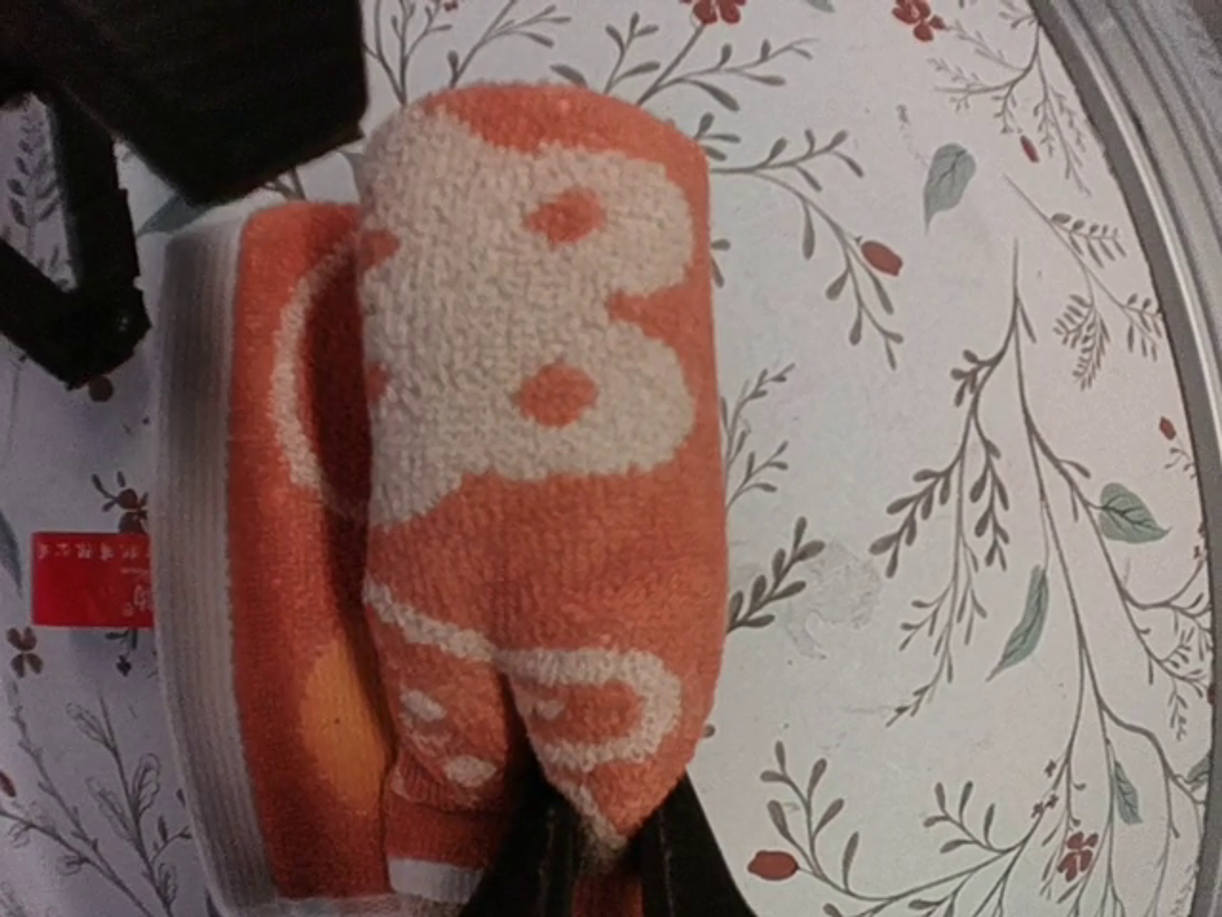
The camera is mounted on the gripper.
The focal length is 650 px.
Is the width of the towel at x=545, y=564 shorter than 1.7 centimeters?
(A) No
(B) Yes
(A) No
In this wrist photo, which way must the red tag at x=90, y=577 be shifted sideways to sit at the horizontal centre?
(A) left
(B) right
(B) right
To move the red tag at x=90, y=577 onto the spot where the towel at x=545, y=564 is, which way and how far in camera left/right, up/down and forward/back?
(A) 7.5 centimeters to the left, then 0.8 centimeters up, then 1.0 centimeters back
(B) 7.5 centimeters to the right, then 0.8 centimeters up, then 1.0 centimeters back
(B) 7.5 centimeters to the right, then 0.8 centimeters up, then 1.0 centimeters back
